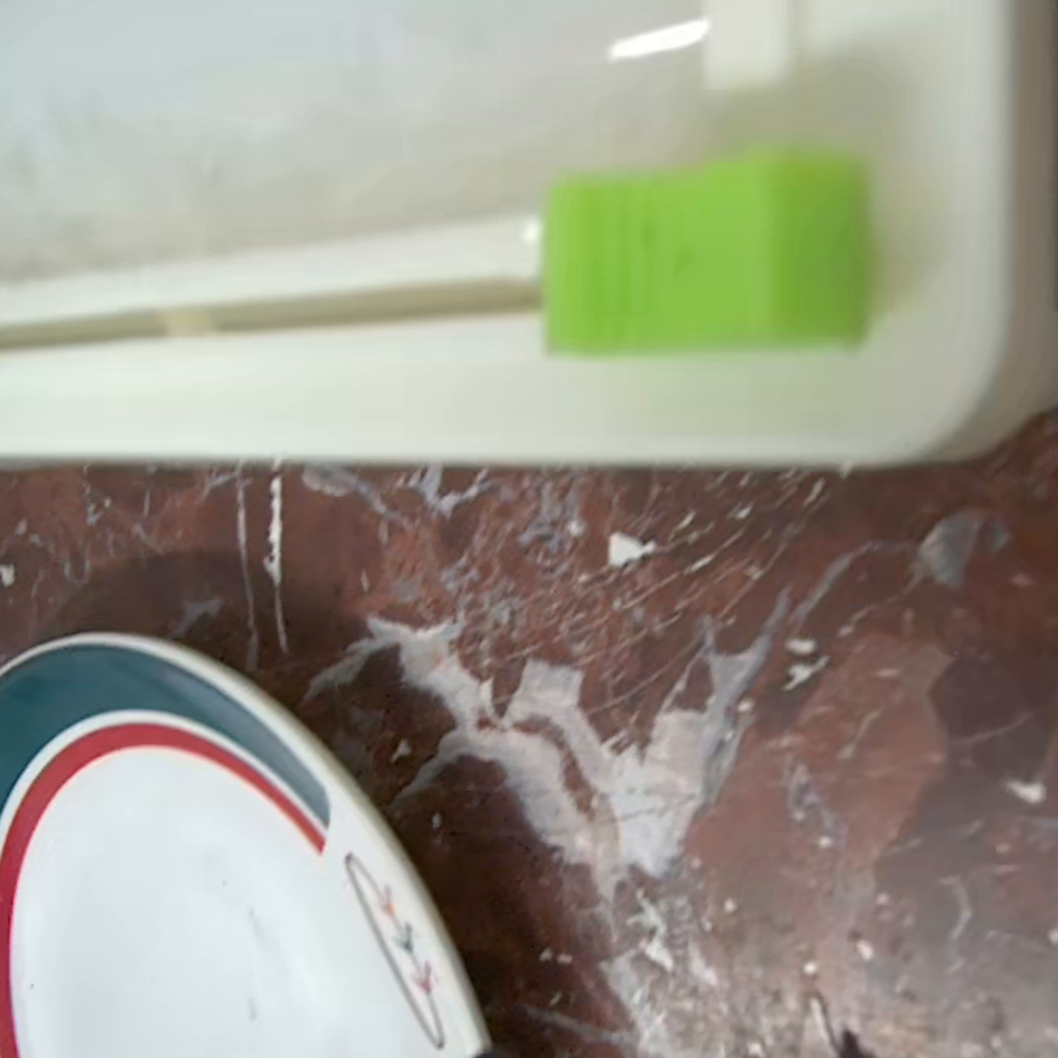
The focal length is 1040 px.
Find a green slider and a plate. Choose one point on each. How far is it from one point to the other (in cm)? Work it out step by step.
Green slider: at (724, 254), depth ≈ 6.2 cm
Plate: at (189, 995), depth ≈ 22.2 cm
Difference in the image plane ≈ 15.2 cm
Depth difference = 22.2 − 6.2 = 16.0 cm
Total distance = √(difference in the image plane² + depth difference²) = √(15.2² + 16.0²) = 22.1 cm
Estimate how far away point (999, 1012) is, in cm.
14.5
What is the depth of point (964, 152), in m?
0.07
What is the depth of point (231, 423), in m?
0.10
